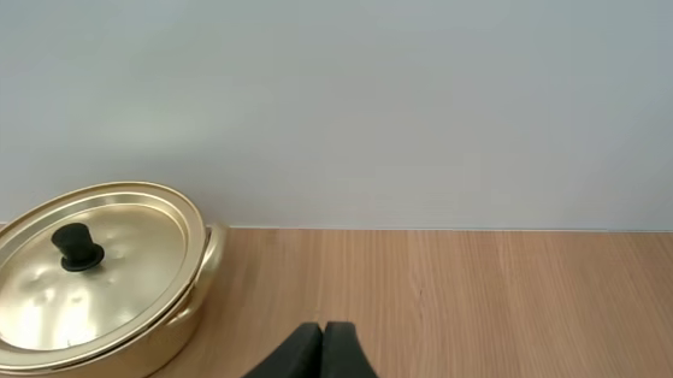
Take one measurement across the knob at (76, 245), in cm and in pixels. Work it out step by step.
Physical size: about 3.3 cm
Edge pixels: (66, 225), (88, 268)
Apparent size = sqrt((88 - 66)^2 + (268 - 225)^2) = 48 px
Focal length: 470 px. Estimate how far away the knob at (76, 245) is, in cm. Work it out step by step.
Depth = focal length * physical size / apparent size = 470 * 3.3 / 48 = 32.3 cm
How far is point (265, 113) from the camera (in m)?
0.368
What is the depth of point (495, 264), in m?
0.423
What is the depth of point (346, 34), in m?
0.320
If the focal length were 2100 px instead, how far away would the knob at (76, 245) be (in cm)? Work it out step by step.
Depth = focal length * physical size / apparent size = 2100 * 3.3 / 48 = 144.4 cm
